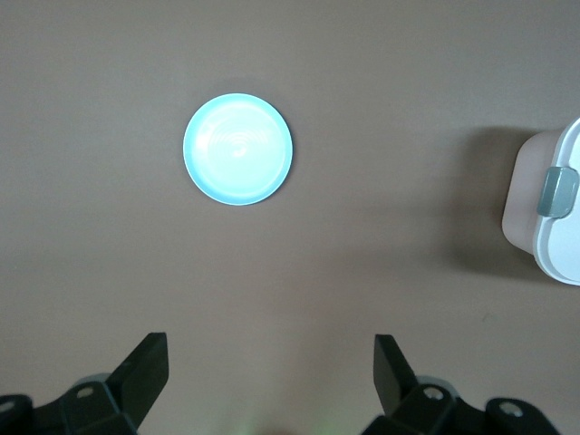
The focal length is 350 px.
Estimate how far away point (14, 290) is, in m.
0.667
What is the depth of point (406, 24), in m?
0.564
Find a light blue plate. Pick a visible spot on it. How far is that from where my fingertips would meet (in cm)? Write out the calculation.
Where the fingertips would meet: pixel (270, 354), depth ≈ 16.4 cm
Light blue plate: pixel (236, 140), depth ≈ 59.9 cm
Forward = object depth − fingertip depth = 59.9 − 16.4 = 43.5 cm
Right of the fingertips ≈ -8.5 cm
Down from the fingertips ≈ -20.0 cm
Total distance = √(forward² + right² + down²) = √(43.5² + (-8.5)² + (-20.0)²) = 48.6 cm
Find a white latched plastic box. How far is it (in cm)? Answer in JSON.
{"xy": [540, 224], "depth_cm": 46.4}
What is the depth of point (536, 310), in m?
0.636
